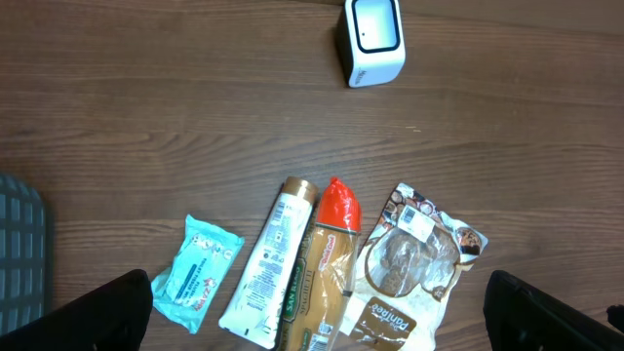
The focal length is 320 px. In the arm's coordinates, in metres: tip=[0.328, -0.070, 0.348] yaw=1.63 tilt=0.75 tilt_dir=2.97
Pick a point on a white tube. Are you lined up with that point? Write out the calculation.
White tube: pixel (271, 273)
Going straight down, the gripper lands at: (257, 269)
Offset right in the image ≈ 0.017 m
Offset up in the image ≈ -0.004 m
Image right, in the arm's axes = (cos(yaw), sin(yaw)) = (cos(1.63), sin(1.63)) = (-0.059, 0.998)
Image up, in the arm's axes = (-sin(yaw), cos(yaw)) = (-0.998, -0.059)
Move = offset right * image right + offset up * image up = 0.017 * (-0.059, 0.998) + (-0.004) * (-0.998, -0.059) = (0.003, 0.017) m
Goal = tip + move = (0.328, -0.070) + (0.003, 0.017) = (0.331, -0.053) m
Distance to move = sqrt(0.003^2 + 0.017^2) = 0.017 m
Lined up (within 0.02 m)? 0.017 < 0.02, so yes
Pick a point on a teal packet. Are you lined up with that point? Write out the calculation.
Teal packet: pixel (198, 273)
Going straight down, the gripper lands at: (257, 269)
Offset right in the image ≈ -0.072 m
Offset up in the image ≈ -0.005 m
Image right, in the arm's axes = (cos(yaw), sin(yaw)) = (cos(1.63), sin(1.63)) = (-0.059, 0.998)
Image up, in the arm's axes = (-sin(yaw), cos(yaw)) = (-0.998, -0.059)
Move = offset right * image right + offset up * image up = -0.072 * (-0.059, 0.998) + (-0.005) * (-0.998, -0.059) = (0.009, -0.072) m
Goal = tip + move = (0.328, -0.070) + (0.009, -0.072) = (0.337, -0.142) m
Distance to move = sqrt(0.009^2 + (-0.072)^2) = 0.073 m
Lined up (within 0.02 m)? 0.073 >= 0.02, so no
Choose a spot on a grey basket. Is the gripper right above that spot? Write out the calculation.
Grey basket: pixel (19, 254)
Going straight down, the gripper lands at: (257, 269)
Offset right in the image ≈ -0.238 m
Offset up in the image ≈ 0.014 m
Image right, in the arm's axes = (cos(yaw), sin(yaw)) = (cos(1.63), sin(1.63)) = (-0.059, 0.998)
Image up, in the arm's axes = (-sin(yaw), cos(yaw)) = (-0.998, -0.059)
Move = offset right * image right + offset up * image up = -0.238 * (-0.059, 0.998) + 0.014 * (-0.998, -0.059) = (0.000, -0.238) m
Goal = tip + move = (0.328, -0.070) + (0.000, -0.238) = (0.328, -0.308) m
Distance to move = sqrt(0.000^2 + (-0.238)^2) = 0.238 m
Lined up (within 0.02 m)? 0.238 >= 0.02, so no
